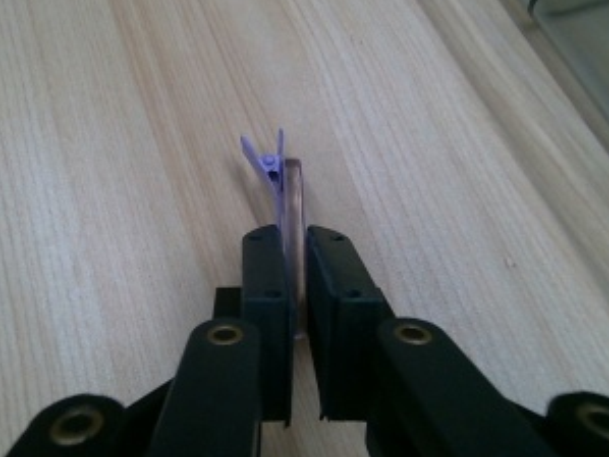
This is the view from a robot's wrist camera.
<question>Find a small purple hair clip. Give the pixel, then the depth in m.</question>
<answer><273, 172>, 0.122 m</answer>
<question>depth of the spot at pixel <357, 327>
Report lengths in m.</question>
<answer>0.075</answer>
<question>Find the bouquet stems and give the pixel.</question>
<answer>can't see any bouquet stems</answer>
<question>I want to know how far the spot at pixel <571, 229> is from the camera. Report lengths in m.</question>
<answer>0.129</answer>
